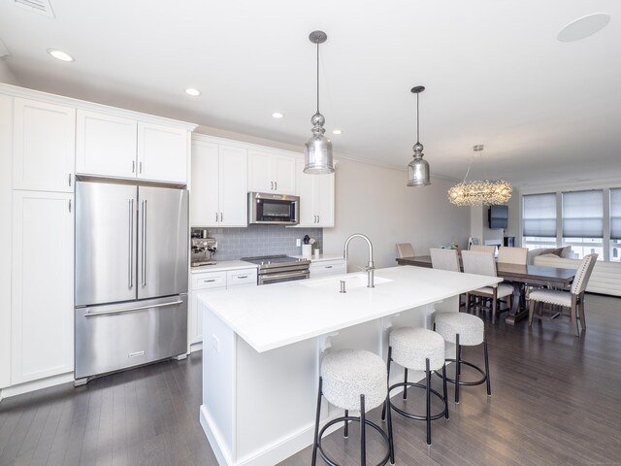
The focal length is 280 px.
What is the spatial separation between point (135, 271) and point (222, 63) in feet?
6.69

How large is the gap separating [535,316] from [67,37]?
20.7ft

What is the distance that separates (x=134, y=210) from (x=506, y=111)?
413cm

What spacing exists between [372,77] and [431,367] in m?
2.37

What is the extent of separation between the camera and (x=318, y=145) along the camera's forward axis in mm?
1921

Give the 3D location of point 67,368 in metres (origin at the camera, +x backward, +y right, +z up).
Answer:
(-2.45, -2.13, -1.19)

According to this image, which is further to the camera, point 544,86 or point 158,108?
point 158,108

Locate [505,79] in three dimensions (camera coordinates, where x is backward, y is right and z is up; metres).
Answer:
(-2.50, 1.74, 1.38)

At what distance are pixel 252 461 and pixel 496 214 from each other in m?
9.08

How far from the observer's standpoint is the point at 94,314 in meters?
2.50

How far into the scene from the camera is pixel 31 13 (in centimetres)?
174

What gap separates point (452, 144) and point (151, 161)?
4257 millimetres

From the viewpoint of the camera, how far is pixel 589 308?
4.71m

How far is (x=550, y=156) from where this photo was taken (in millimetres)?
5148

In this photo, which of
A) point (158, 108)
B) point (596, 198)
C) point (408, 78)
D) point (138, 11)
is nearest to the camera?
point (138, 11)

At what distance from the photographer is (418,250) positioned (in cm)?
661

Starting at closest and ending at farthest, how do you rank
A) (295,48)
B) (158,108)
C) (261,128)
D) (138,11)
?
(138,11) → (295,48) → (158,108) → (261,128)

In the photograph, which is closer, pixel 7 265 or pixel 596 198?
pixel 7 265

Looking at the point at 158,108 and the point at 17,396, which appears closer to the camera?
the point at 17,396

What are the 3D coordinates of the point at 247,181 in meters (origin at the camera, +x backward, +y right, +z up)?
(-3.71, -0.83, 0.69)

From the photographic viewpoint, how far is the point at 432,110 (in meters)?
3.17

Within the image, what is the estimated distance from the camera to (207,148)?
11.1 feet

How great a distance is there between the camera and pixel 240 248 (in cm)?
398
